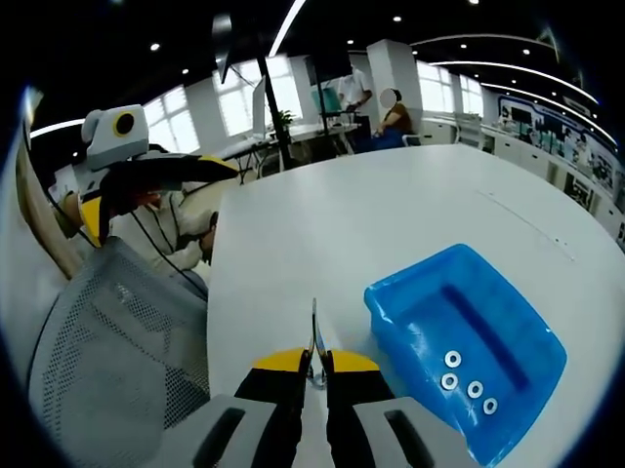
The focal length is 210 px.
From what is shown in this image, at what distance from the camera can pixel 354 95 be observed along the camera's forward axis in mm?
1900

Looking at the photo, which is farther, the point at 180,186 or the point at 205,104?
the point at 205,104

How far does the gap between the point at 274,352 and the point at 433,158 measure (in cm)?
71.4

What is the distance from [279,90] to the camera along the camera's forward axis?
121.30 inches

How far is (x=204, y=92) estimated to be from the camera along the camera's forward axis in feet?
8.593

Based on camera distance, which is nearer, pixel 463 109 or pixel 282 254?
pixel 282 254

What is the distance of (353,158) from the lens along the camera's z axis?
2.108 ft

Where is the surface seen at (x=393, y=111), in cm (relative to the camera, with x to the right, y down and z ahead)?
(78.1, -137.8, 161.8)

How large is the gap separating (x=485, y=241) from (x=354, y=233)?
8.28 inches

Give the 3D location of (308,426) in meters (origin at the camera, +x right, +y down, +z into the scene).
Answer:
(-0.005, 0.136, 0.115)

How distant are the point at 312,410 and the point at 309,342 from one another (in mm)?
66

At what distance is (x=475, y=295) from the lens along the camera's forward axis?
0.500 ft

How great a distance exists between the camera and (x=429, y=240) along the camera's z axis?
0.847ft

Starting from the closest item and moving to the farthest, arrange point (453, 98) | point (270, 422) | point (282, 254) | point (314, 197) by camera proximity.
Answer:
point (270, 422) < point (282, 254) < point (314, 197) < point (453, 98)

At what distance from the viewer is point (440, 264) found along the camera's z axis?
0.542ft

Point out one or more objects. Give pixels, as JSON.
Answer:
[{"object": "tweezers", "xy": [314, 335]}]

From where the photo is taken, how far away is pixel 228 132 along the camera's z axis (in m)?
3.239

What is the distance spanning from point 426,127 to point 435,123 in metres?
0.222
